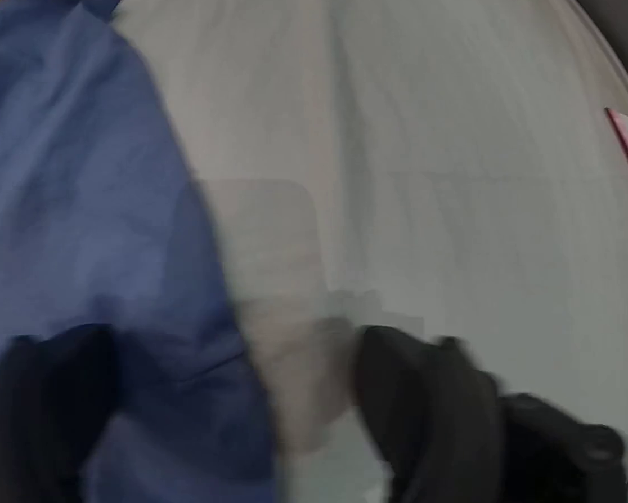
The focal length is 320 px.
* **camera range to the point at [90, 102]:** 10.9 centimetres
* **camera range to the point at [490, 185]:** 15.9 centimetres
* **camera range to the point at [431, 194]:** 14.6 centimetres
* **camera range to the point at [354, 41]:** 15.8 centimetres
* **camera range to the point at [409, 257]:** 13.5 centimetres
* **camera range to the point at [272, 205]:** 12.3 centimetres
